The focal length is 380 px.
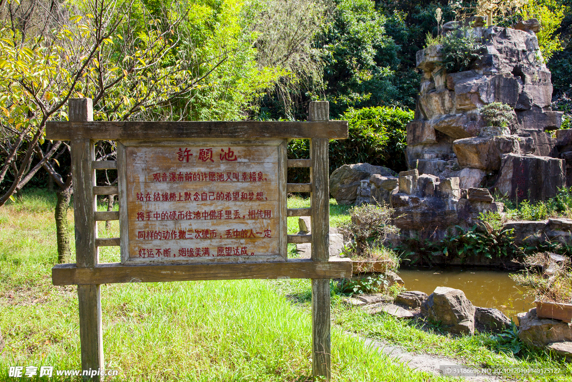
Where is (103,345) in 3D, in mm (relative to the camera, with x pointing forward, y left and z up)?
(2822, 1359, -1149)

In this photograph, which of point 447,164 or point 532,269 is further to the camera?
point 447,164

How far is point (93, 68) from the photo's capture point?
3615mm

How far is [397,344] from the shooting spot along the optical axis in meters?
3.46

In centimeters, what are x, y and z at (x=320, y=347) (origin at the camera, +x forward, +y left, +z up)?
(261, -24, -107)

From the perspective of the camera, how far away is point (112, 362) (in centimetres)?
273

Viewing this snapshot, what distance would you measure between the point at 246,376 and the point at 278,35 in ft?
33.8

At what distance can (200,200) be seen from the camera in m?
2.49

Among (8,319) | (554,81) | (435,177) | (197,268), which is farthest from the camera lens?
(554,81)

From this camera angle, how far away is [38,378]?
8.13 ft

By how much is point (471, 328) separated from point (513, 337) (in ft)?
1.19

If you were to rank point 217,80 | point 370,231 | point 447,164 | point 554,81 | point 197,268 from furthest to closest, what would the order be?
point 554,81 → point 447,164 → point 217,80 → point 370,231 → point 197,268

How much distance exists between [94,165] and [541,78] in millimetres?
12468

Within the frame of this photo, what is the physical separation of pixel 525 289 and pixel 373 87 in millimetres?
12279

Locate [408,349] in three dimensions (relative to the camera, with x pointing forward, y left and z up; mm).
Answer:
(3367, -1087, -1406)

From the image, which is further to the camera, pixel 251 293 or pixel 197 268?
pixel 251 293

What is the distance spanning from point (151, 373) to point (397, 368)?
1.77 metres

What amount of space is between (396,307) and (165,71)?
410cm

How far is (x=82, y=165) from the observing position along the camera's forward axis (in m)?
2.41

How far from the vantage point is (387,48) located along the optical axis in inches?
687

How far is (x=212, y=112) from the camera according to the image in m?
8.24

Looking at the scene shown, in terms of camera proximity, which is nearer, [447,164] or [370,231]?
[370,231]

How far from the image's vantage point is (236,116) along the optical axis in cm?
882
